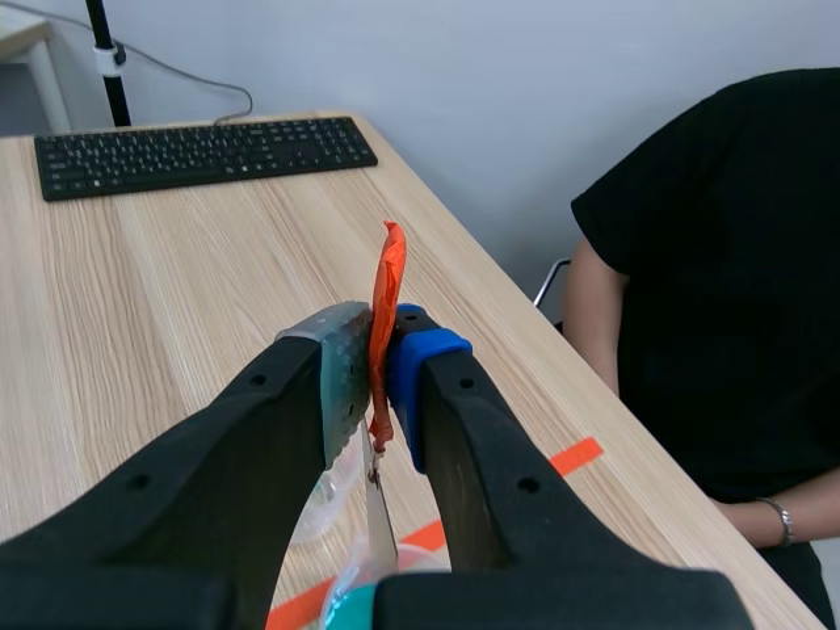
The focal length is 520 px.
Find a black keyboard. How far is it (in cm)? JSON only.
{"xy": [88, 164], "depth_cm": 60.8}
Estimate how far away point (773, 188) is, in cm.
54.1
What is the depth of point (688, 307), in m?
0.62
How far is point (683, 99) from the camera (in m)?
0.77
